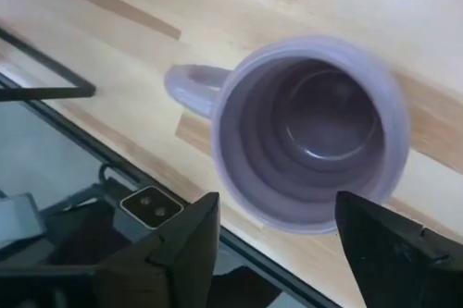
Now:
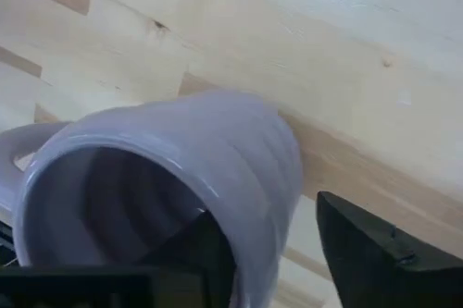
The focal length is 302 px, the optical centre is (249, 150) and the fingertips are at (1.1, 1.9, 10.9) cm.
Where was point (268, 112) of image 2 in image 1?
[383, 66]
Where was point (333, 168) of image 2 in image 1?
[438, 121]
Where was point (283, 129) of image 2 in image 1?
[396, 81]
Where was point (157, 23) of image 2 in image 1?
out of view
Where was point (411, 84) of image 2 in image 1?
out of view
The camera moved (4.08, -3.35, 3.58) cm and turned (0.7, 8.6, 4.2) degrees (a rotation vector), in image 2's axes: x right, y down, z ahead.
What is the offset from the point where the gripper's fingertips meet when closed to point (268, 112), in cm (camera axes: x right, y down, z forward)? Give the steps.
In image 1: (383, 66)
Lens distortion: small
Corrected for the turn = (383, 66) rotated by (-0.7, -8.6, -4.2) degrees = (326, 67)
Parallax in x = 326 - 268 = 58 px
Pixels from centre = 326 - 249 = 77 px
Depth = (focal length * move right - pixels from centre * move ahead) / parallax = (302 * 4.08 - 77 * 3.58) / 58 = (1232.16 - 275.66) / 58 = 956.5 / 58 = 16.5 cm
Right of the camera = (x - centre x) * depth / focal length = (268 - 249) * 16.5 / 302 = 1.0 cm
Down from the camera = (y - centre y) * depth / focal length = (112 - 150) * 16.5 / 302 = -2.1 cm
From the fingertips = (right, down, depth) - fingertips = (1.0, -2.1, 16.5) - (1.1, 1.9, 10.9) = (-0.1, -4.0, 5.6) cm
If I closed now, would that point be between the fingertips? no
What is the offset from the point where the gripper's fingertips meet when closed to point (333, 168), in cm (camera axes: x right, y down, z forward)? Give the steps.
In image 1: (438, 121)
Lens distortion: small
Corrected for the turn = (438, 121) rotated by (-0.7, -8.6, -4.2) degrees = (378, 116)
Parallax in y = 116 - 168 = -52 px
Pixels from centre = 116 - 150 = -34 px
Depth = (focal length * move down - pixels from centre * move ahead) / parallax = (302 * (-3.35) - (-34) * 3.58) / (-52) = (-1011.7 - (-121.72)) / (-52) = -889.98 / (-52) = 17.1 cm
Right of the camera = (x - centre x) * depth / focal length = (333 - 249) * 17.1 / 302 = 4.8 cm
Down from the camera = (y - centre y) * depth / focal length = (168 - 150) * 17.1 / 302 = 1.0 cm
From the fingertips = (right, down, depth) - fingertips = (4.8, 1.0, 17.1) - (1.1, 1.9, 10.9) = (3.7, -0.9, 6.2) cm
If I closed now, would that point be between the fingertips? no
